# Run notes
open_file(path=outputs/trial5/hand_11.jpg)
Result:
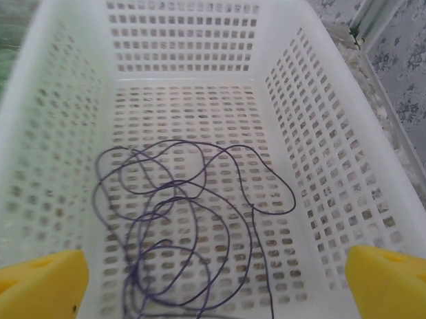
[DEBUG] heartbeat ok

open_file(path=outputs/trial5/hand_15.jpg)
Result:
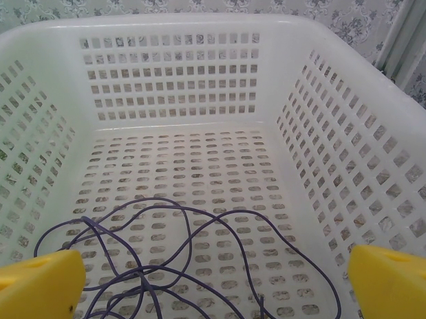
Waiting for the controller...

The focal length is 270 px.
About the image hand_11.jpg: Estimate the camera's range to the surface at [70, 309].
about 8.5 cm

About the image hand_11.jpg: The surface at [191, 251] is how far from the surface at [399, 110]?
about 40.1 cm

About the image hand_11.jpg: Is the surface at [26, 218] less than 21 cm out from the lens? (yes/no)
yes

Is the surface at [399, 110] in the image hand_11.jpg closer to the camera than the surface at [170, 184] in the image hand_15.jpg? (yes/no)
no

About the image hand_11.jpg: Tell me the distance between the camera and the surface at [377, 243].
about 18.6 cm

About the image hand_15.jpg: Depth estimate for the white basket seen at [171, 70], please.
about 25.9 cm

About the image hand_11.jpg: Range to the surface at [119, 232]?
about 23.8 cm

